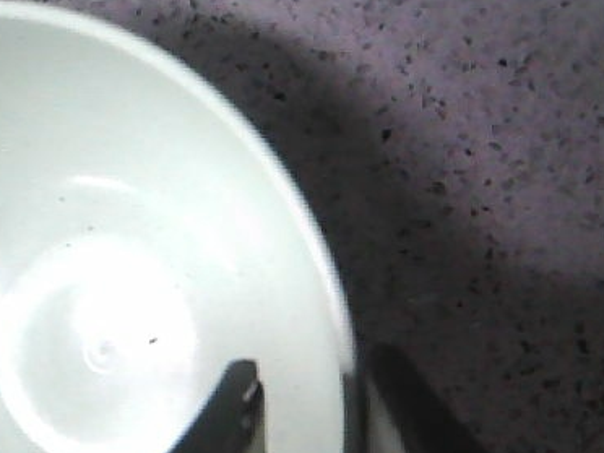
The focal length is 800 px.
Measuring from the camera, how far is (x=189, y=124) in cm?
14.8

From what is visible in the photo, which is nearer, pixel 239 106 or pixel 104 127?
pixel 104 127

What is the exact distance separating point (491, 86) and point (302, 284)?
6.4 cm

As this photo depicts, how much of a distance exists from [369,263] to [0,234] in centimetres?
8.2

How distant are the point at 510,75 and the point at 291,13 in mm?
51

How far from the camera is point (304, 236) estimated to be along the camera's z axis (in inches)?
4.96

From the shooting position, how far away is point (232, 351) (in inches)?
6.84

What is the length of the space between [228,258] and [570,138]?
0.077 meters

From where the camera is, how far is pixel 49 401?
183mm

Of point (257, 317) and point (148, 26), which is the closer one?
point (257, 317)

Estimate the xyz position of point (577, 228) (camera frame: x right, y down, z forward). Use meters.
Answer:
(0.058, 0.000, 0.169)

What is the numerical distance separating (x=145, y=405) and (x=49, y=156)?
5.9cm

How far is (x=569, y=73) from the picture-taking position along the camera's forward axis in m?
0.169

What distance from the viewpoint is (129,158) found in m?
0.167

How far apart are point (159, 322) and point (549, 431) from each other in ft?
0.285

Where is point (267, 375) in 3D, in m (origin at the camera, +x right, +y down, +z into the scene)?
(-0.007, 0.030, 0.164)

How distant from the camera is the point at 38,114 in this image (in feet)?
0.524

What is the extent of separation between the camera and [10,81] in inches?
5.96

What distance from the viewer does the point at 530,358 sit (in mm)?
170

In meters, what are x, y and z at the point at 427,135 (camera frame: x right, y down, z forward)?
(0.028, -0.020, 0.174)
